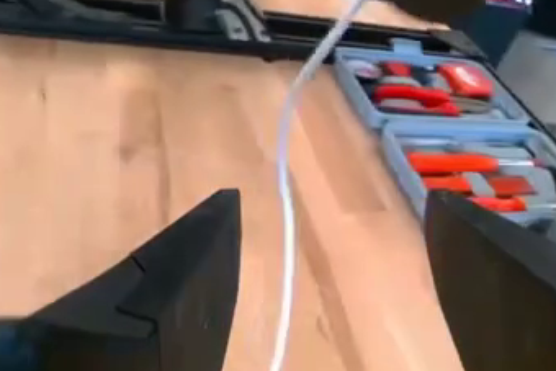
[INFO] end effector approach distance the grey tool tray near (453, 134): 388 mm
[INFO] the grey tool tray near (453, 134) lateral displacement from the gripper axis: 154 mm right
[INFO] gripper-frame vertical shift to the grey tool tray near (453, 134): 141 mm down
